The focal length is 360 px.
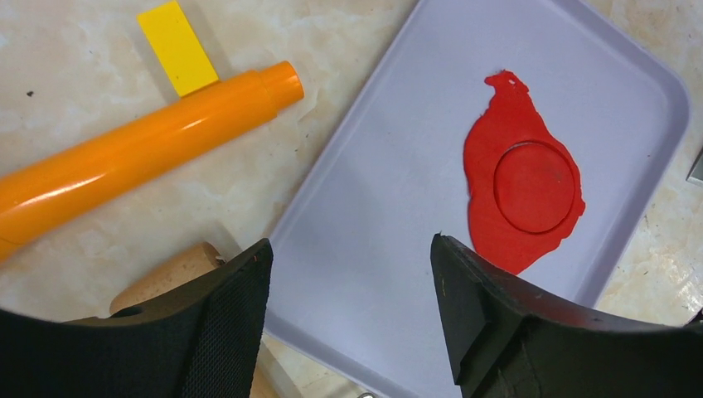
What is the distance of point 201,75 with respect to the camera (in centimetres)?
20.1

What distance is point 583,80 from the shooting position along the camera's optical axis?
0.876 feet

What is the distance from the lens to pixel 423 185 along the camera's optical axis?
24.6 centimetres

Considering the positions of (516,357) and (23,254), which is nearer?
(516,357)

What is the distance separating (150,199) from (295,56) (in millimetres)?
128

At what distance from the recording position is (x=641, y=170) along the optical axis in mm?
275

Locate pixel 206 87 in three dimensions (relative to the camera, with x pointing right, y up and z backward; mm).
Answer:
(-86, 64, -204)

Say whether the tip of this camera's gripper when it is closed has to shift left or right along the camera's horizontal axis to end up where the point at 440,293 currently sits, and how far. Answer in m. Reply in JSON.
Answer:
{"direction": "right", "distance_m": 0.036}

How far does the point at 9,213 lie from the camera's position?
6.86 inches

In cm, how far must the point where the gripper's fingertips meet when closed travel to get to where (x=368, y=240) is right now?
9.1

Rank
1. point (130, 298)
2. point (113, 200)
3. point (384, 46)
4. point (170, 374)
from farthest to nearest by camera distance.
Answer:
point (384, 46)
point (113, 200)
point (130, 298)
point (170, 374)

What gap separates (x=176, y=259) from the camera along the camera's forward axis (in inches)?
7.80

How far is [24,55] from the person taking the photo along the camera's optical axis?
20.9cm

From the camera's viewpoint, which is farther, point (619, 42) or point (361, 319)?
point (619, 42)

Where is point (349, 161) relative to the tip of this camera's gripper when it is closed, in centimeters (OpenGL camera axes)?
(-0.5, 4.4, -8.9)

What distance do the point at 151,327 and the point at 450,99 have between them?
9.15 inches

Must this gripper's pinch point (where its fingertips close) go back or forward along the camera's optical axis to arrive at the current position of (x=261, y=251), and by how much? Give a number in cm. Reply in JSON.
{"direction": "back", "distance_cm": 2.0}

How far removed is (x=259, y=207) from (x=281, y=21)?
4.83 inches

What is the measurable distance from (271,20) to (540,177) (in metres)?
0.215

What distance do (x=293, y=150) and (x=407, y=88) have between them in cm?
8.8

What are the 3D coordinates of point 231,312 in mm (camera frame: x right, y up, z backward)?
(-35, -32, -99)

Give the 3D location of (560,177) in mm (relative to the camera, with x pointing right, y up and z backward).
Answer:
(149, 16, -261)

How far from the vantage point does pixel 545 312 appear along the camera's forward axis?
0.078 meters

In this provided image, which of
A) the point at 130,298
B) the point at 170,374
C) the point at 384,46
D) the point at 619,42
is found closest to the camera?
the point at 170,374

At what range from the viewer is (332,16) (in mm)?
239

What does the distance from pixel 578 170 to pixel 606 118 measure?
4.8cm
